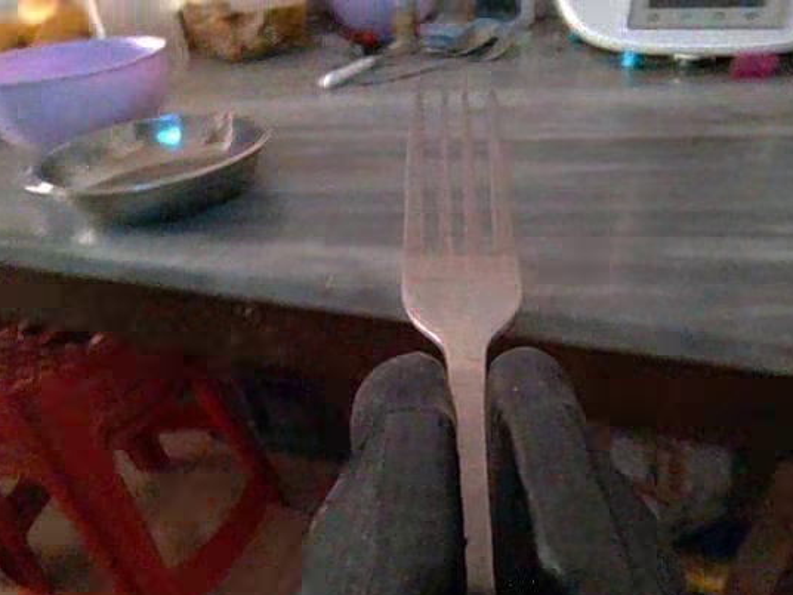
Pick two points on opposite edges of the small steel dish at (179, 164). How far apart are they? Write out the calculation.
True size ≈ 12.7 cm
Endpoints: (39, 194), (260, 148)
Size in the image = √((260 − 39)² + (194 − 148)²) = 226 px
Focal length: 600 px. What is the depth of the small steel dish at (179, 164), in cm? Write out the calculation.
Depth = focal length × true size ÷ size in the image = 600 × 12.7 ÷ 226 = 33.7 cm
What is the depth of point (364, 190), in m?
0.349
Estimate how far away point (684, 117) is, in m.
0.429
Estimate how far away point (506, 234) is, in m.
0.132
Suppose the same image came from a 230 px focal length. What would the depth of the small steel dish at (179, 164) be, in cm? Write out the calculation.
Depth = focal length × true size ÷ size in the image = 230 × 12.7 ÷ 226 = 12.9 cm
